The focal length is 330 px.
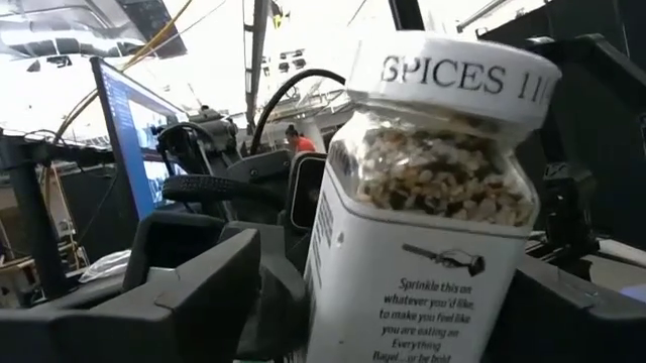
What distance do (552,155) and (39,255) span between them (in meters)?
1.132

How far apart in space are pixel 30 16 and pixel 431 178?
390.4 centimetres

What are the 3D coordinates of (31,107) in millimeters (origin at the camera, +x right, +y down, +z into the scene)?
(-2805, -736, 3085)

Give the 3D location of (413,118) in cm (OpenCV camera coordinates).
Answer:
(1.8, -1.3, 6.5)

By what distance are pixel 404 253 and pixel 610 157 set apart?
1840mm

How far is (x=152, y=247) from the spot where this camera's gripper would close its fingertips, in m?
0.102

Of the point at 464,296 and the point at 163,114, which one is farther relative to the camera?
the point at 163,114

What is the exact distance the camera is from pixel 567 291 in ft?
0.210

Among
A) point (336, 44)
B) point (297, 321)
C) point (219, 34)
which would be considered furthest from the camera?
point (336, 44)

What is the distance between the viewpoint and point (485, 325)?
0.231ft

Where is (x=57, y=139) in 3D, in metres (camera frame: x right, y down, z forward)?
(-0.668, -0.111, 0.803)

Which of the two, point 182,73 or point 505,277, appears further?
point 182,73

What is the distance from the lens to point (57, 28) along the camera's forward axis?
2.794 m

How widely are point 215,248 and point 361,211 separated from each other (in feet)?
0.144

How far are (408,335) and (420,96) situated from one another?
51 millimetres

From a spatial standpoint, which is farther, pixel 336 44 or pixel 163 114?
pixel 336 44

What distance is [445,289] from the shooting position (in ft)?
0.223

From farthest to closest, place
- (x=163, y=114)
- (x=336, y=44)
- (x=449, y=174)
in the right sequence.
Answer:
(x=336, y=44) → (x=163, y=114) → (x=449, y=174)

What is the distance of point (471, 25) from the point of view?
3472mm

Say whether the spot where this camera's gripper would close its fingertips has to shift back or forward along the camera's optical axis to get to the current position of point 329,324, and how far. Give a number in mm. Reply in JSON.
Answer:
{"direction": "back", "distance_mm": 35}

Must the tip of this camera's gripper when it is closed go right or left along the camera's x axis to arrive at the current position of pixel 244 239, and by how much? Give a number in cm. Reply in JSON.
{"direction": "left", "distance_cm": 3.4}

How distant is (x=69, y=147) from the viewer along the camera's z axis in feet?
2.751

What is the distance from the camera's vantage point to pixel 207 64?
3.507 m

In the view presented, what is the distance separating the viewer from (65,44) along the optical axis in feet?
9.561

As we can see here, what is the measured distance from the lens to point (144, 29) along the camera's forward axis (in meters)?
2.980

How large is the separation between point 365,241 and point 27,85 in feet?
13.824

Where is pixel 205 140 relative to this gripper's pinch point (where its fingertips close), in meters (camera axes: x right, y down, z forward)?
(-0.144, -0.068, 0.253)
